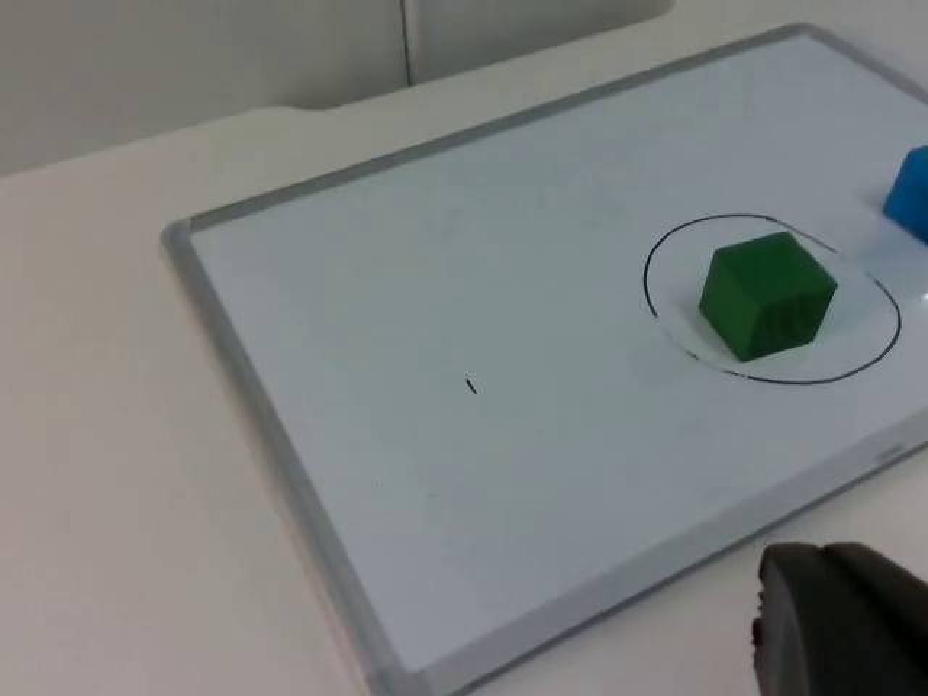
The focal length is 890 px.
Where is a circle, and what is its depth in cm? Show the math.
Pixel: (862, 326)
Edges: (653, 247), (880, 361)
Apparent size = sqrt((880 - 653)^2 + (361 - 247)^2) = 254 px
Real size ≈ 15.6 cm
Depth = focal length * real size / apparent size = 890 * 15.6 / 254 = 54.7 cm
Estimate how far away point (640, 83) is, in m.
0.739
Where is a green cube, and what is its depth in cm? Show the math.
Pixel: (769, 293)
Edges: (704, 313), (829, 277)
Apparent size = sqrt((829 - 704)^2 + (313 - 277)^2) = 130 px
Real size ≈ 7.3 cm
Depth = focal length * real size / apparent size = 890 * 7.3 / 130 = 50.0 cm
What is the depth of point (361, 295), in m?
0.572
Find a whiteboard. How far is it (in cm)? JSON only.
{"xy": [511, 427], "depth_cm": 49.4}
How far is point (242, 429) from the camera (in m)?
0.501
